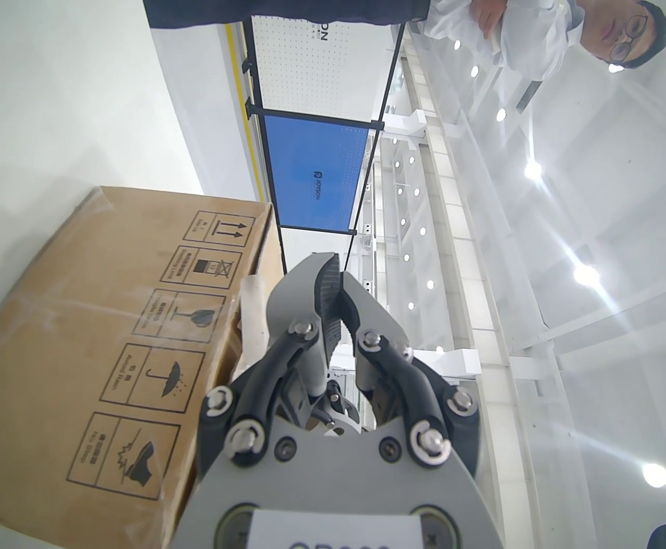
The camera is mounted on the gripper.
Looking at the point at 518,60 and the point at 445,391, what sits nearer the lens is the point at 445,391.
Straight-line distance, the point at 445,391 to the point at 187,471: 0.127 m.
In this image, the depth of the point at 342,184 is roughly 2.663 m.
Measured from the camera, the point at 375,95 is 1.922 m away.
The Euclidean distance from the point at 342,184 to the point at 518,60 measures 2.190 m.
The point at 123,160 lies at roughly 0.241 m from the camera.
